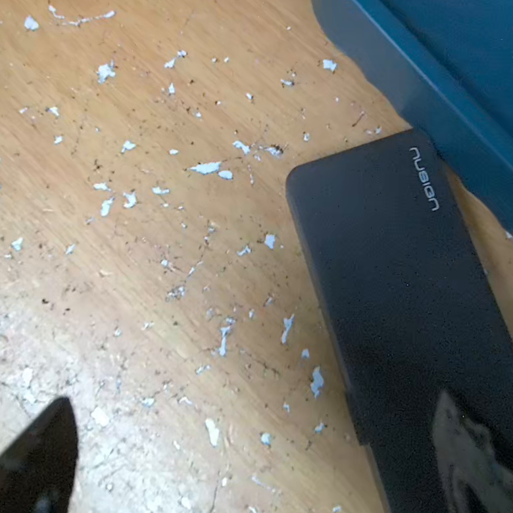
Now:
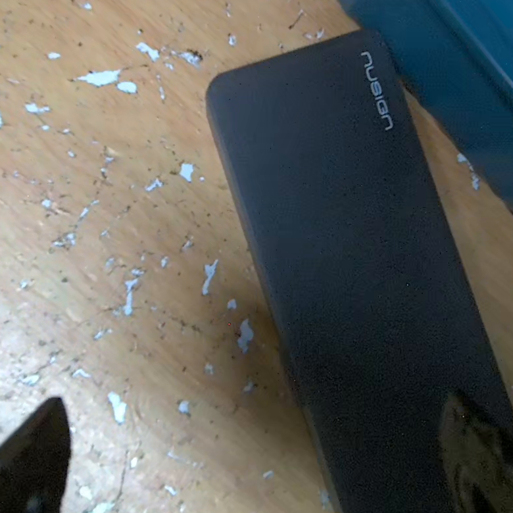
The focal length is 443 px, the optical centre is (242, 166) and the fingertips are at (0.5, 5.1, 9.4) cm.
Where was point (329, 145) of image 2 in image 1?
[385, 222]
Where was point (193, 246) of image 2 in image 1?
[274, 302]
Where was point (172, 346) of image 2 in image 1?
[256, 385]
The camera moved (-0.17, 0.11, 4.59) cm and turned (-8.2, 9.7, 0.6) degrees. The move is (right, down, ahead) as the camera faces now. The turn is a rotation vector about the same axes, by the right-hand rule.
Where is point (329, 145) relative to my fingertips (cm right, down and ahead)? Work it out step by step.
Same point in image 1: (385, 222)
Lens distortion: small
Without the rotation = (385, 222) rotated by (8.2, -9.7, -0.6) degrees = (305, 156)
Disparity in x = 305 - 329 = -24 px
Pixels from centre = 305 - 242 = 63 px
Depth = (focal length × move right - pixels from centre × move ahead) / disparity = (443 × (-0.17) - 63 × 4.59) / (-24) = (-75.31 - 289.17) / (-24) = -364.48 / (-24) = 15.2 cm
Right of the camera = (x - centre x) × depth / focal length = (329 - 242) × 15.2 / 443 = 3.0 cm
Down from the camera = (y - centre y) × depth / focal length = (145 - 166) × 15.2 / 443 = -0.7 cm
Offset = (right, down, depth) - fingertips = (3.0, -0.7, 15.2) - (0.5, 5.1, 9.4) = (2.5, -5.8, 5.8) cm
Would closing now pinch that exact spot? no
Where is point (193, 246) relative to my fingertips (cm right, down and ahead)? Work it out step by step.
Same point in image 1: (274, 302)
Lens distortion: small, but non-square pixels can throw off triangulation
Estimated depth ≈ 16.5 cm
Right of the camera ≈ -1.8 cm
Down from the camera ≈ 2.8 cm
Offset = (right, down, depth) - fingertips = (-1.8, 2.8, 16.5) - (0.5, 5.1, 9.4) = (-2.3, -2.3, 7.1) cm
Would closing now pinch that exact spot? no
